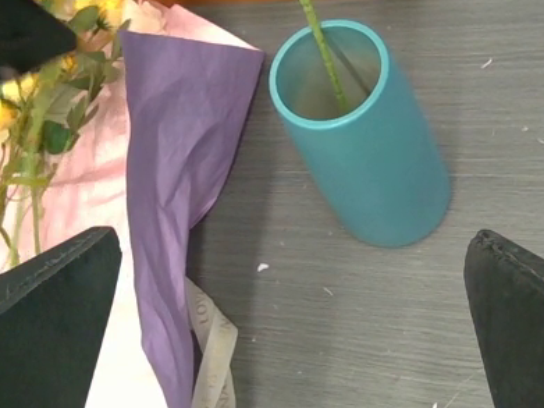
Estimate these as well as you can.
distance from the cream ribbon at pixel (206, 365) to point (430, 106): 0.298 meters
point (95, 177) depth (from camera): 0.628 meters
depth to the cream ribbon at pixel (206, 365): 0.514 meters
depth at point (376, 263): 0.511 meters
